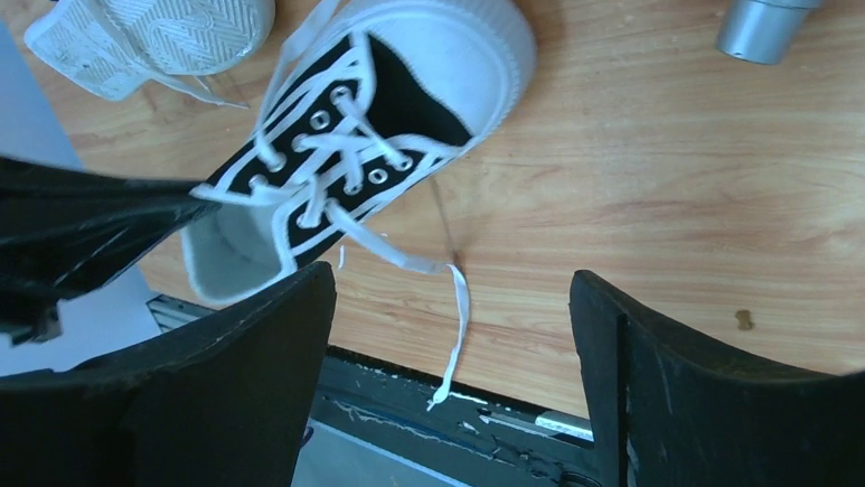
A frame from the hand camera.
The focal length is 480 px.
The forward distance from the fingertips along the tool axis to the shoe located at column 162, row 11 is 23 cm.
